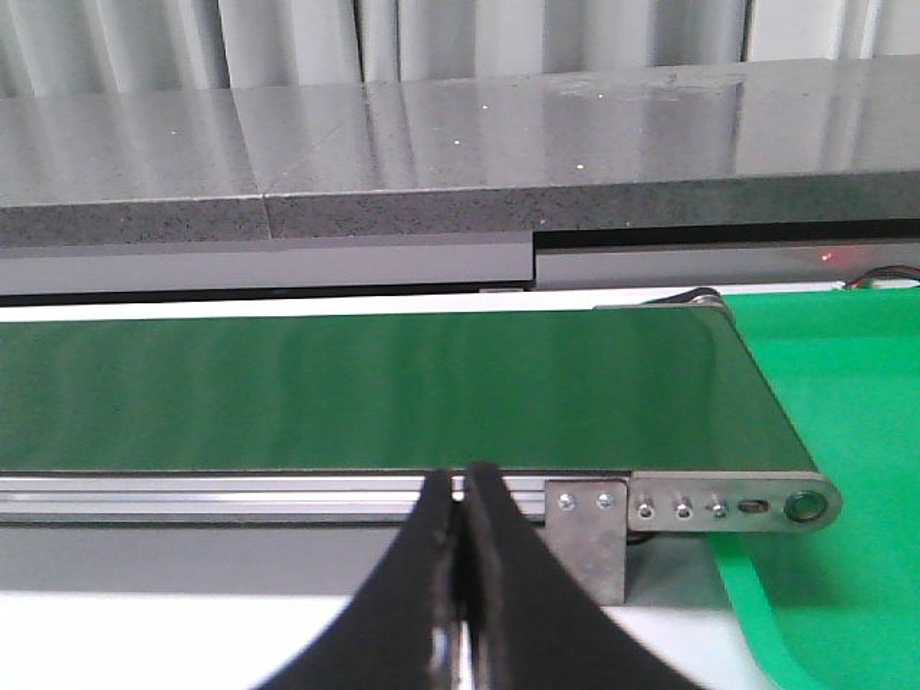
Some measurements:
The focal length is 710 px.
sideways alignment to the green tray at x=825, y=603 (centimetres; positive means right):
15.5
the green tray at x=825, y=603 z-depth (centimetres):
30.7
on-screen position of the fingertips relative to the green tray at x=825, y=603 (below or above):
above
